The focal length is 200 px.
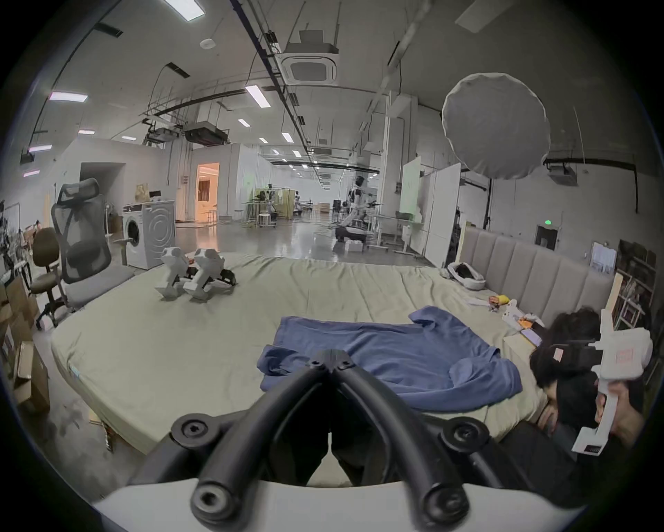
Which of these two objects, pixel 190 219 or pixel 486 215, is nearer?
pixel 486 215

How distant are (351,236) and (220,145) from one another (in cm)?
613.1

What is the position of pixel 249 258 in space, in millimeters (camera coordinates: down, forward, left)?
(-51, 1114, 496)

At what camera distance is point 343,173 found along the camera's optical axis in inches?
273.81

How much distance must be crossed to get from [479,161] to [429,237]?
257.8cm

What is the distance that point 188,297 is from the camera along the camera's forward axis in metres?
0.600

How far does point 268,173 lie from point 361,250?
5552mm

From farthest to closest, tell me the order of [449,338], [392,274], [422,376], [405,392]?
[392,274], [449,338], [422,376], [405,392]

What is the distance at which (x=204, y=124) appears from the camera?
14.102 ft

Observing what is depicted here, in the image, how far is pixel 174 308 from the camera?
0.519m

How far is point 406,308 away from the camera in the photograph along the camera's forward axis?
71.5cm

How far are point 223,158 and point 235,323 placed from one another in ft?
25.100

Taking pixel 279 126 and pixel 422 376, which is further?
pixel 279 126

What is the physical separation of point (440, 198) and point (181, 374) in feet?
12.480

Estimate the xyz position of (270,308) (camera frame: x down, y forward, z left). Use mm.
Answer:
(137, 624, 203)

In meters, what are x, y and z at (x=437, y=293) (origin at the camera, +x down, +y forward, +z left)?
(0.132, 0.871, -0.515)

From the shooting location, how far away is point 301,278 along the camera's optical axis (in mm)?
899

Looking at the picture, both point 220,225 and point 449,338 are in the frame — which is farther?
point 220,225

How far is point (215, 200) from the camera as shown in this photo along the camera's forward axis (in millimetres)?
6301

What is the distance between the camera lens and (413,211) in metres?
3.848

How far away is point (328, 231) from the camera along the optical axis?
5747 mm

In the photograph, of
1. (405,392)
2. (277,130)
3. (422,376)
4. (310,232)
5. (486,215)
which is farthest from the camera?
(277,130)

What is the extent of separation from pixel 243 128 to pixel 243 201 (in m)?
2.921
